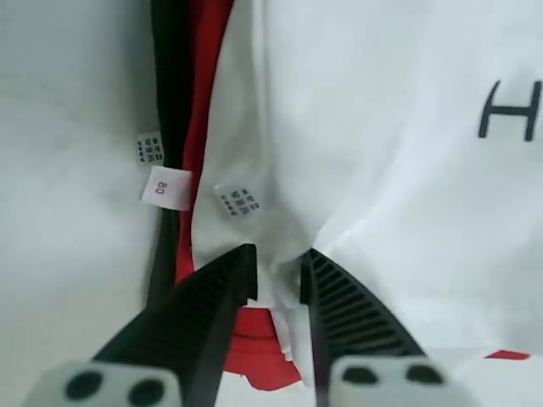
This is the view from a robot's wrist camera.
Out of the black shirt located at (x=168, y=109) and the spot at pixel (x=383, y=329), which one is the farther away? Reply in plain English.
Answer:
The farther one is the black shirt located at (x=168, y=109).
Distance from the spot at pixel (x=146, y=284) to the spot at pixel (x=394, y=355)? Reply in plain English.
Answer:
Close to 12.0 cm.
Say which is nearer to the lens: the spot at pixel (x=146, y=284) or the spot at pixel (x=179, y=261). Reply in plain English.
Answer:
Should be the spot at pixel (x=179, y=261).
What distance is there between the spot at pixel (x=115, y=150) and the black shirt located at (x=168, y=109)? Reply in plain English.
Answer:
3.4 cm
